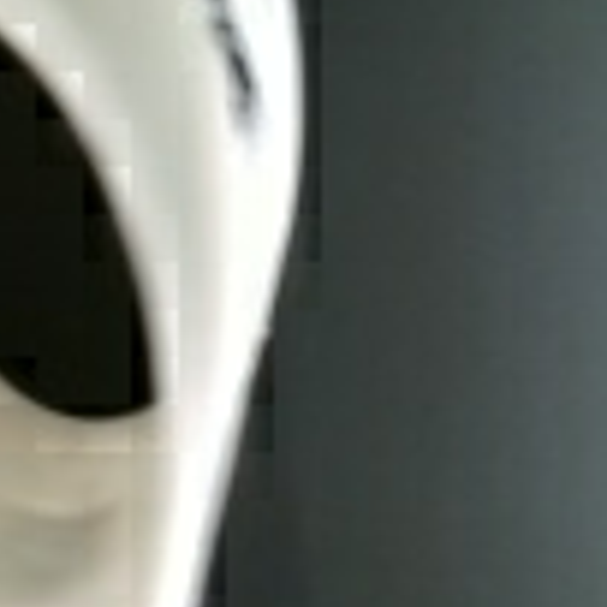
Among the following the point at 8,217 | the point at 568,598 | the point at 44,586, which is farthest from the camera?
the point at 568,598

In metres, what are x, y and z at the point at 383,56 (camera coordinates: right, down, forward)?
(0.017, -0.029, 0.195)

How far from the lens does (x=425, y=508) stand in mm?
212

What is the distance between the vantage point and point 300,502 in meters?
0.211

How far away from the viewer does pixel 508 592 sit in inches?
8.52

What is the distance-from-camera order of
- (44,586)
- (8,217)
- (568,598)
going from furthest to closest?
1. (568,598)
2. (8,217)
3. (44,586)

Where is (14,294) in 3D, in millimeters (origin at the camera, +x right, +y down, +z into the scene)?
(-62, -1, 199)

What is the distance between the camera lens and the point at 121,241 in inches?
7.82

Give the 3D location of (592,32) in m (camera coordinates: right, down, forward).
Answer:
(0.060, -0.032, 0.196)

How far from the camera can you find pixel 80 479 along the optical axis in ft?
0.602

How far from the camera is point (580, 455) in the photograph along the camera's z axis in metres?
0.211

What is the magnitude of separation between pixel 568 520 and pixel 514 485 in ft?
0.044

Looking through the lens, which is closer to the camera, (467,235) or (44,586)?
(44,586)

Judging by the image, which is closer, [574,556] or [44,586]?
[44,586]

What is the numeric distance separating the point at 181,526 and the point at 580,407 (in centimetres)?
12.9

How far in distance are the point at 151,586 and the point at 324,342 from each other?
0.102 meters

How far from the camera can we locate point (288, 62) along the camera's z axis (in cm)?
18.9

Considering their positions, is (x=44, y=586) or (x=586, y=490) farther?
(x=586, y=490)

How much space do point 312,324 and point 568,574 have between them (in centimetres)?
6.8

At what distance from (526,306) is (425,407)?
0.082 feet

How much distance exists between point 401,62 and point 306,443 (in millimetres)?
52

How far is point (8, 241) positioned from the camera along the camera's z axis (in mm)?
198

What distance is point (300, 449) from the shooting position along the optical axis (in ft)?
0.686
